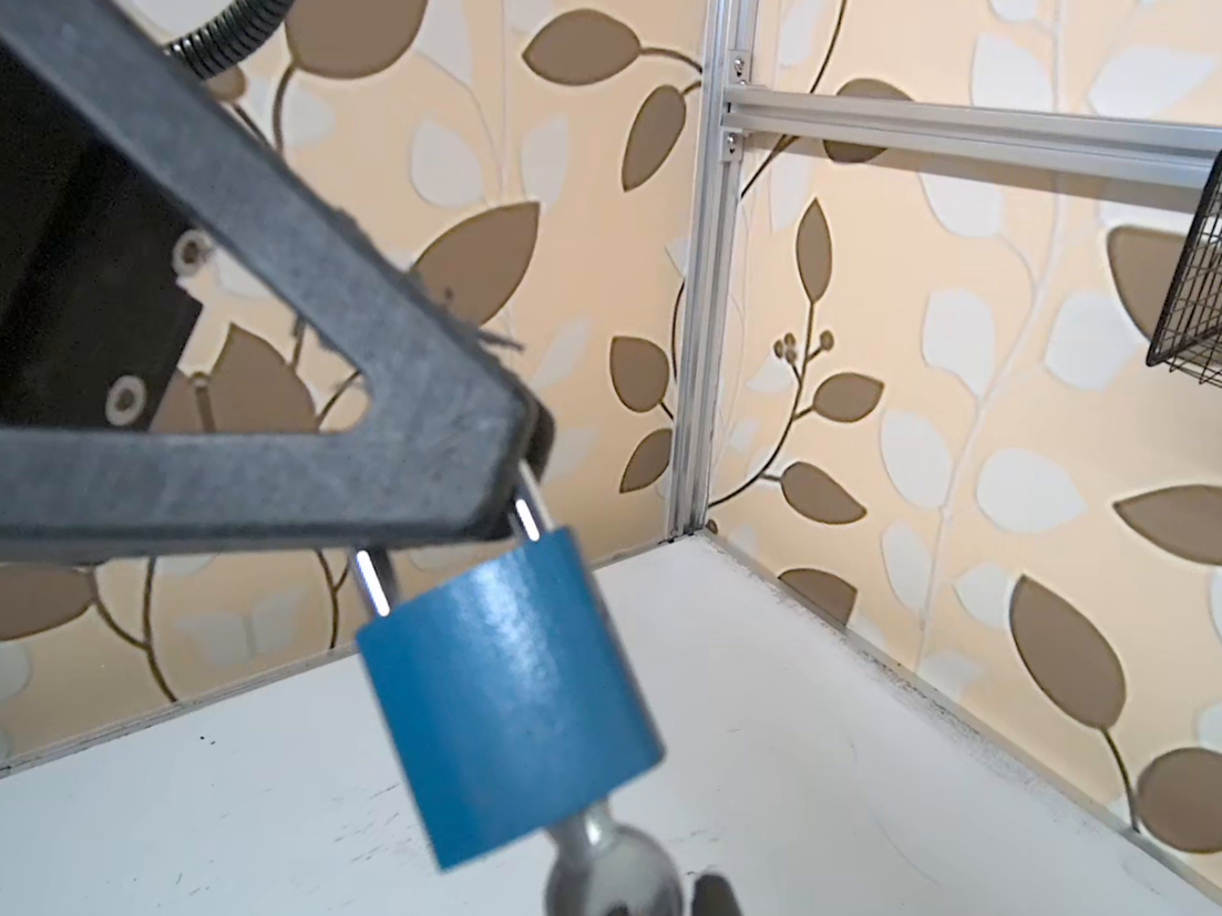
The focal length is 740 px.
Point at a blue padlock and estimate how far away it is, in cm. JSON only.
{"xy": [522, 730], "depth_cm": 7.1}
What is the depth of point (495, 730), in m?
0.071
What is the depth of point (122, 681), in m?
0.592
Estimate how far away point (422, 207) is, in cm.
60.1
